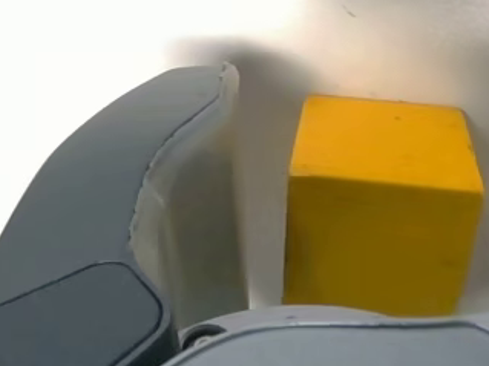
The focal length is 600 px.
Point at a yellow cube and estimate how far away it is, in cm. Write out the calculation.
Position in the image: (387, 187)
Edges: (288, 198), (479, 217)
Size in pixels = sqrt((479 - 288)**2 + (217 - 198)**2) = 192 px
Physical size ~ 3.8 cm
Distance = focal length * physical size / size in pixels = 600 * 3.8 / 192 = 11.9 cm
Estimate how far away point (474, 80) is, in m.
0.151
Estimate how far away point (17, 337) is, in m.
0.067
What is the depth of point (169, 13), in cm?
16.0
